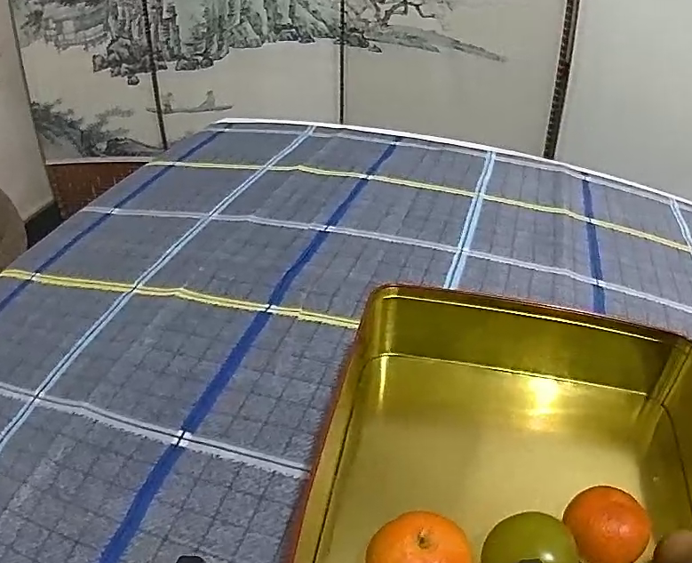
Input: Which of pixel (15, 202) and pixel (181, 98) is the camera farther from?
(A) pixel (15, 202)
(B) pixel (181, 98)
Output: (A) pixel (15, 202)
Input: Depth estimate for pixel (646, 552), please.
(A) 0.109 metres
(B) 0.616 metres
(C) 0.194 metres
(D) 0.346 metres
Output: (C) 0.194 metres
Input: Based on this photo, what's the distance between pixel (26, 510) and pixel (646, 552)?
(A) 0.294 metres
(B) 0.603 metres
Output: (A) 0.294 metres
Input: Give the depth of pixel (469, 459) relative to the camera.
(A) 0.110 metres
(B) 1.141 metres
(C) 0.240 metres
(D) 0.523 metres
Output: (C) 0.240 metres
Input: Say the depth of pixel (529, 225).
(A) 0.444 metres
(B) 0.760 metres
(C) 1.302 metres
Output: (A) 0.444 metres
